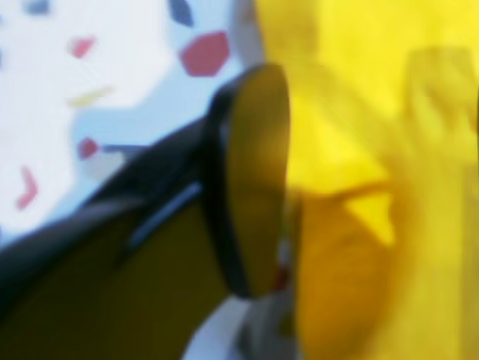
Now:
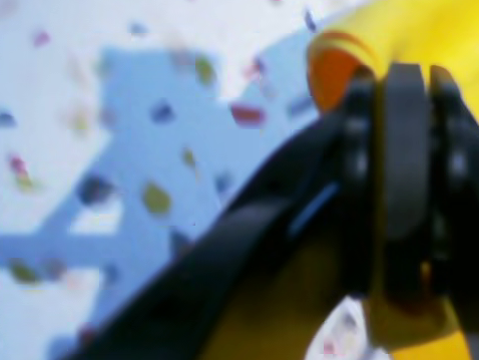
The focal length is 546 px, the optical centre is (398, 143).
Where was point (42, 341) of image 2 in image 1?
out of view
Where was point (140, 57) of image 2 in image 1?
out of view
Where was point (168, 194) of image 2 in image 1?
out of view
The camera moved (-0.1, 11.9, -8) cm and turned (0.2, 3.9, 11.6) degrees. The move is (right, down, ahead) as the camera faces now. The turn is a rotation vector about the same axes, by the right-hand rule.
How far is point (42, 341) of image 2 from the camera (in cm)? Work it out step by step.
Same point in image 1: out of view, so can't triangulate
Estimated depth ≈ 20.9 cm
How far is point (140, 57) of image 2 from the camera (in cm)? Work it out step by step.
Same point in image 1: out of view, so can't triangulate
Estimated depth ≈ 21.9 cm
